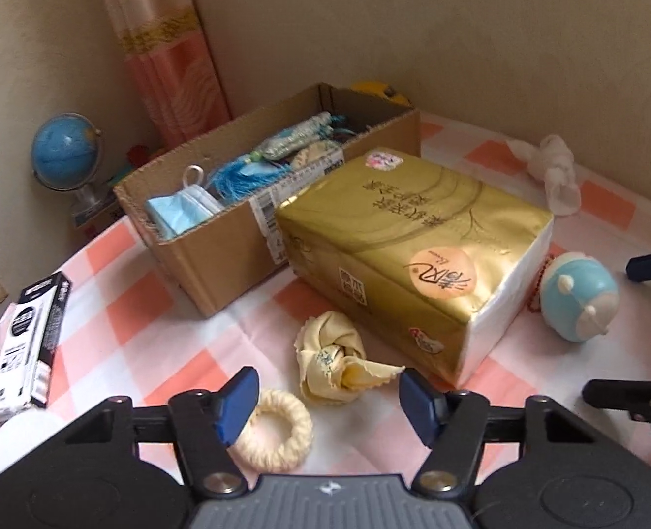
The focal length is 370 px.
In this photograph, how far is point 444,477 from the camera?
0.059 m

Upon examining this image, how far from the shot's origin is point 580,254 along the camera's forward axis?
0.165 meters

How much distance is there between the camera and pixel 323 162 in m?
0.235

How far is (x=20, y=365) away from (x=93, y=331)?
7.7 cm

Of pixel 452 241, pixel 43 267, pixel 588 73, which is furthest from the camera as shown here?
pixel 43 267

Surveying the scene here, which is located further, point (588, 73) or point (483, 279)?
point (588, 73)

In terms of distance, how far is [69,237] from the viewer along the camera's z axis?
3.197 feet

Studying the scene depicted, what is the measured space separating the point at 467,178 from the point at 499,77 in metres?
0.215

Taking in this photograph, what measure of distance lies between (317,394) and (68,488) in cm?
14.0

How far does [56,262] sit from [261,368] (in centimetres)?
114.5

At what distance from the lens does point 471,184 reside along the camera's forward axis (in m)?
0.195

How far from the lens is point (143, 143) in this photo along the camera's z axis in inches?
41.26

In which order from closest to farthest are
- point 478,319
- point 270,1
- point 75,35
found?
1. point 478,319
2. point 270,1
3. point 75,35

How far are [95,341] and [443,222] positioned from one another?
26.8cm

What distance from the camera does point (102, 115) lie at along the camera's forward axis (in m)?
0.910

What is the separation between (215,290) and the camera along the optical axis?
22.7cm

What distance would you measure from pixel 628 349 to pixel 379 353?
0.510 ft

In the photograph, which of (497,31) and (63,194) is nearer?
(497,31)

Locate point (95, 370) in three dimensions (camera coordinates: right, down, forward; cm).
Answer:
(-17.4, 7.7, 22.8)

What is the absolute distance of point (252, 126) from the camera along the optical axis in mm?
329

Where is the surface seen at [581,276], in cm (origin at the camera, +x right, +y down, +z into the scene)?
(13.0, 0.4, 15.3)

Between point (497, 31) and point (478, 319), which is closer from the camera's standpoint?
point (478, 319)

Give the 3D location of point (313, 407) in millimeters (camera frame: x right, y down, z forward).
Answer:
(-6, 74, 182)
